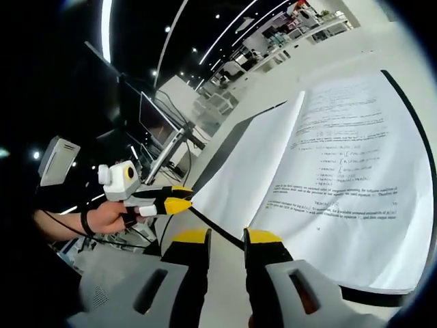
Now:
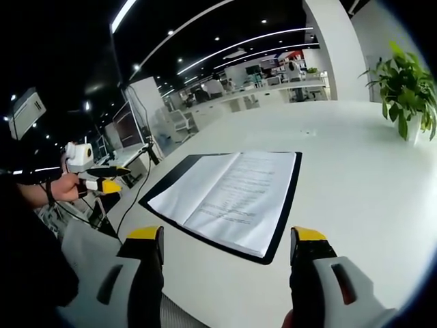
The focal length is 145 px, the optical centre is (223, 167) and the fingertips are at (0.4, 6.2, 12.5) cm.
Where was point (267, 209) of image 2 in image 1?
[413, 169]
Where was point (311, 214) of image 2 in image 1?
out of view
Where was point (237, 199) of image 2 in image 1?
[344, 162]
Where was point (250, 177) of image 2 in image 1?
[344, 115]
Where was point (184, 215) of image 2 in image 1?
[242, 220]
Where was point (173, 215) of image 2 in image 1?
[223, 220]
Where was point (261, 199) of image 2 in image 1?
[388, 149]
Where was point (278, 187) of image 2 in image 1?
[400, 118]
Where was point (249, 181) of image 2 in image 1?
[346, 122]
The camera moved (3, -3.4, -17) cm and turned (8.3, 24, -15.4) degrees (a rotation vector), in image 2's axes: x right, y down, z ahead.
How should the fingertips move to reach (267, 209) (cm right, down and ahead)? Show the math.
Same point in image 1: (413, 169)
Lens distortion: too large to triangulate
Depth by eye ≈ 25.0 cm
Right of the camera ≈ 8.0 cm
Down from the camera ≈ 7.8 cm
From the fingertips = (right, down, depth) - fingertips = (8.0, 7.8, 25.0) - (0.4, 6.2, 12.5) = (7.6, 1.6, 12.5) cm
Between the fingers? no
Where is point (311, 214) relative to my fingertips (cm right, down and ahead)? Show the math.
Same point in image 1: out of view, so can't triangulate
Depth by eye ≈ 21.4 cm
Right of the camera ≈ 15.7 cm
Down from the camera ≈ 8.4 cm
From the fingertips = (right, down, depth) - fingertips = (15.7, 8.4, 21.4) - (0.4, 6.2, 12.5) = (15.3, 2.2, 8.9) cm
Between the fingers? no
